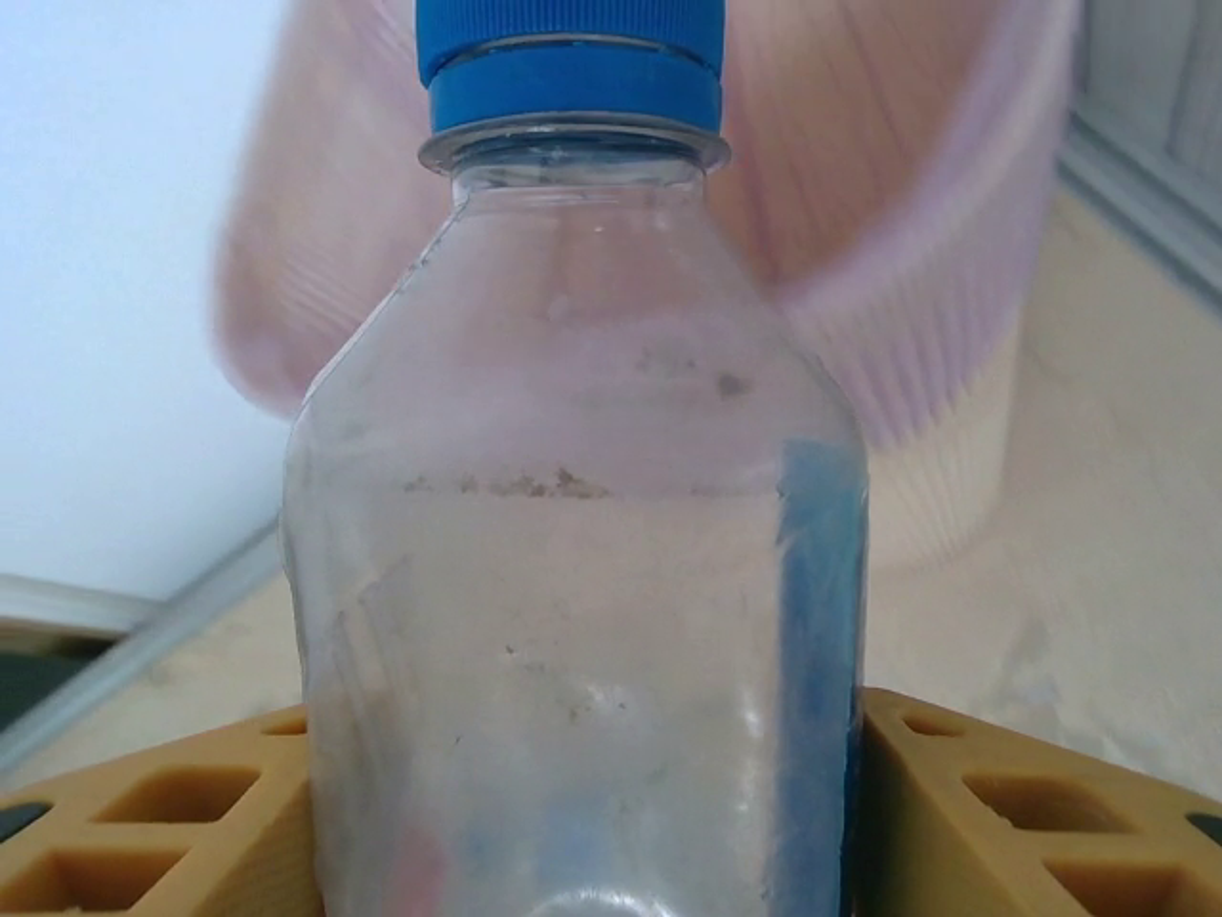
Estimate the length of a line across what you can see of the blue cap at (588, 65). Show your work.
Physical size ≈ 3.0 cm
Edges: (421, 65), (720, 65)
Apparent size = 720 - 421 = 299 px
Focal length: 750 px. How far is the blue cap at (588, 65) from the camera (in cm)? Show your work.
Distance = focal length · physical size / apparent size = 750 · 3.0 / 299 = 7.5 cm
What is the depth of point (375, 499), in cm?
6.5
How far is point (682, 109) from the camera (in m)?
0.073
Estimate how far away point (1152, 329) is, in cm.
38.1
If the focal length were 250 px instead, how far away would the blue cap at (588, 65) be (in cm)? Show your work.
Distance = focal length · physical size / apparent size = 250 · 3.0 / 299 = 2.5 cm
